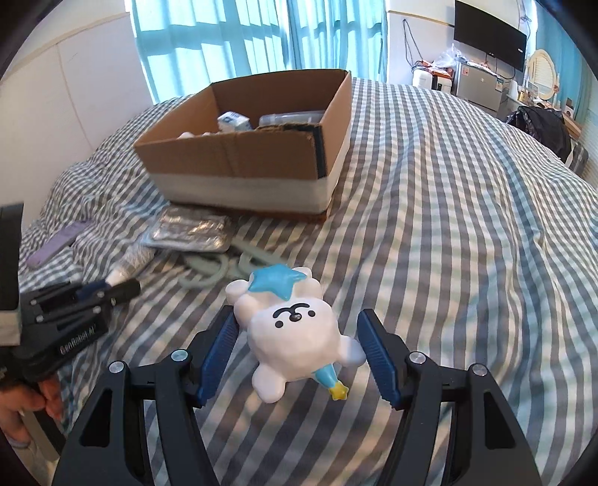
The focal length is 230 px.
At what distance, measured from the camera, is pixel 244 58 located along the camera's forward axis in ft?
3.518

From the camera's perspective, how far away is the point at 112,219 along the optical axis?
0.261 meters

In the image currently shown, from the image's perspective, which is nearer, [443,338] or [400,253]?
[443,338]

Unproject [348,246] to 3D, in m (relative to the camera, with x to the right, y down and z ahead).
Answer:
(0.043, -0.004, 0.195)

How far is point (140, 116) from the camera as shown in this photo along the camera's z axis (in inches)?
21.77

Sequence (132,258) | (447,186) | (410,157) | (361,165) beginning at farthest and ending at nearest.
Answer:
(361,165) → (410,157) → (447,186) → (132,258)

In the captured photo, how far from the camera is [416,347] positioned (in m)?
0.128

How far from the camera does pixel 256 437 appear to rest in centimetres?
10.1

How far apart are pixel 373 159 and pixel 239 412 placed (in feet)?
0.984

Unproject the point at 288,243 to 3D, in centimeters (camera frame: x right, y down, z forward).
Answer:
(-1.0, -0.8, 22.4)

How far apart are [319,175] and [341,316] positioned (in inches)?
4.32

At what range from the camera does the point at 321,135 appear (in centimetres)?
14.8

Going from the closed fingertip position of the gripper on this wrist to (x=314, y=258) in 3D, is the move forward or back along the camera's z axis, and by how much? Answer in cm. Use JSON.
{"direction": "forward", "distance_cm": 6.7}

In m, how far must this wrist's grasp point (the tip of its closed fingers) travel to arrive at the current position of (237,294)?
0.041

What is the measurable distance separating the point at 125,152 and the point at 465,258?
686 mm

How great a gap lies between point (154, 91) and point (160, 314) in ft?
3.360

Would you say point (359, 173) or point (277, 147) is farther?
point (359, 173)

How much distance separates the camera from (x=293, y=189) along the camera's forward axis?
0.193 meters

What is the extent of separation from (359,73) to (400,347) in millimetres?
2412

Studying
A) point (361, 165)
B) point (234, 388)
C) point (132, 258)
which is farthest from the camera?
point (361, 165)

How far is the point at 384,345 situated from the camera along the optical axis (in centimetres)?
7.9

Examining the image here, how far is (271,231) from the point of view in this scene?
237 millimetres

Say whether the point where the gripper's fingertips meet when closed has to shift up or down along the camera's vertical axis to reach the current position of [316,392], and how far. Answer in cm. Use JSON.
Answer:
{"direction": "down", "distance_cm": 4.5}

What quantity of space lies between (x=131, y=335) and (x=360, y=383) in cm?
18.5

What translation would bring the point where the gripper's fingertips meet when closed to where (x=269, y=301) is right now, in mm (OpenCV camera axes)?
(-14, -14, -26)

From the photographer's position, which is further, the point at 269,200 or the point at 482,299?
the point at 269,200

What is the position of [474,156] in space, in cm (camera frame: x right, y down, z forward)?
(25.2, -13.6, 23.9)
